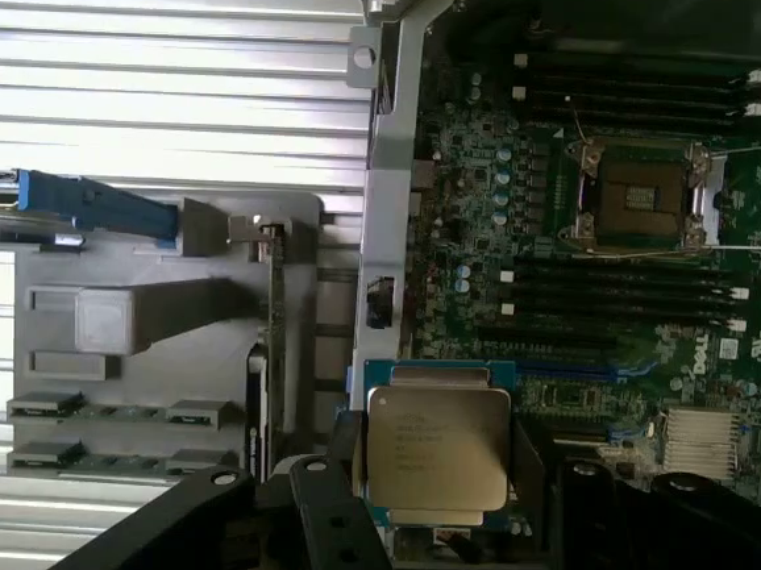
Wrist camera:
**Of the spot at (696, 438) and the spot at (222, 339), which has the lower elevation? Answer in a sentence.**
The spot at (222, 339) is lower.

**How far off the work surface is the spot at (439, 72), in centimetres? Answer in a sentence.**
Its height is 1.8 centimeters.

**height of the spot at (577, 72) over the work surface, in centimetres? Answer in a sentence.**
It's 2.1 centimeters up.

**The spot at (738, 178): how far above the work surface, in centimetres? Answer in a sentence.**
It's 1.6 centimeters up.

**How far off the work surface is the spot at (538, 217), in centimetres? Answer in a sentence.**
Its height is 2.2 centimeters.

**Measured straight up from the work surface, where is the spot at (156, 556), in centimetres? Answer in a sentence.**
Its height is 28.6 centimeters.

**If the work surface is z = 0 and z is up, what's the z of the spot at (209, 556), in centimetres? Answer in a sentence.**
It's 27.4 centimeters up.

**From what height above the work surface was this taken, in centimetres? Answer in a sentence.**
The camera is at 36.2 centimeters.

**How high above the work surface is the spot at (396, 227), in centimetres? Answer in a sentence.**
Its height is 16.7 centimeters.

